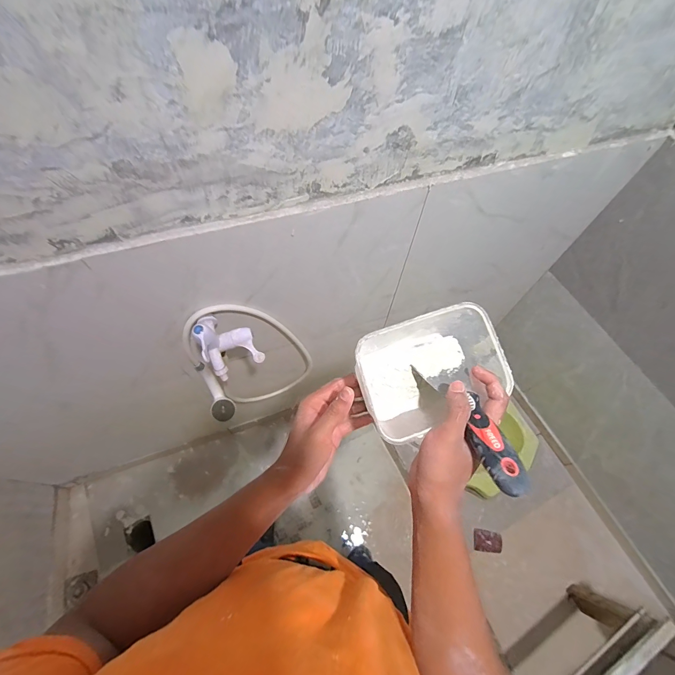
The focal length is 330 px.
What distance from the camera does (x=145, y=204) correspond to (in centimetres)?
48.2

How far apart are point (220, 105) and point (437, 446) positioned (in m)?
0.467

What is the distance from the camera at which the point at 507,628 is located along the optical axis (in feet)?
3.668

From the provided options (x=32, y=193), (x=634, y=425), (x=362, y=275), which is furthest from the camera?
(x=634, y=425)

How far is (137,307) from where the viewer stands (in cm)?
62.7

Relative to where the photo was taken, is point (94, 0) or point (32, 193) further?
point (32, 193)

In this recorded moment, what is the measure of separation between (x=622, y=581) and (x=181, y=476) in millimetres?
1639

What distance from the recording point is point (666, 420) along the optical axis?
3.072 feet

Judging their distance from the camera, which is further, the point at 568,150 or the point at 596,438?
the point at 596,438

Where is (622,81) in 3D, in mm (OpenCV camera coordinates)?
(497, -447, 584)

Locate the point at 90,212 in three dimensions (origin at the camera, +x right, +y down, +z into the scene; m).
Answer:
(-0.343, -0.174, 0.463)

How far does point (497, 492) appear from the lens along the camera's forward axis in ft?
4.145

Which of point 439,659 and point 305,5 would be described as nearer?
point 439,659

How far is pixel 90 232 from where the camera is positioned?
48.6 cm

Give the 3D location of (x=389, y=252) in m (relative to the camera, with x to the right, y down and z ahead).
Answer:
(0.116, -0.191, 0.749)

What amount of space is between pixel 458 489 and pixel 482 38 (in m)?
0.567

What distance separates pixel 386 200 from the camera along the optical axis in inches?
24.39

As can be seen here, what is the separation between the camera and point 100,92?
0.359 metres

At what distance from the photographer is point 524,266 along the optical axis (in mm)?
1042

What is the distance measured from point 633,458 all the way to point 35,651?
4.783 ft

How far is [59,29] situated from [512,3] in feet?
1.689

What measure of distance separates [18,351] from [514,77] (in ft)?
3.245

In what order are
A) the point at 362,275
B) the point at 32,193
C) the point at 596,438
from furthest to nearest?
the point at 596,438 > the point at 362,275 > the point at 32,193
